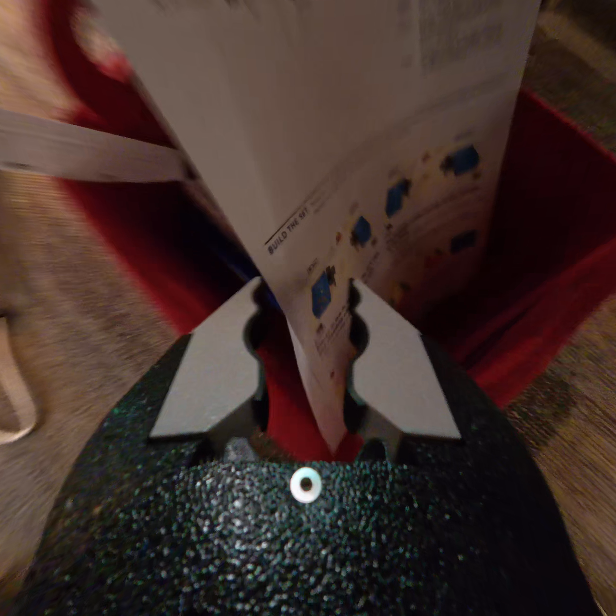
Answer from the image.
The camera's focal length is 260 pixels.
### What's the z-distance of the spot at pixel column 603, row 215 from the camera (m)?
0.206 metres

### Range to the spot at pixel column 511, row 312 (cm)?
16.4 centimetres

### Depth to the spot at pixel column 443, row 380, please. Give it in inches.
3.0 inches

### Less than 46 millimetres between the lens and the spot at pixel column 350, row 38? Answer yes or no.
no

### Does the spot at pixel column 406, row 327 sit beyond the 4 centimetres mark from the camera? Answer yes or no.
yes

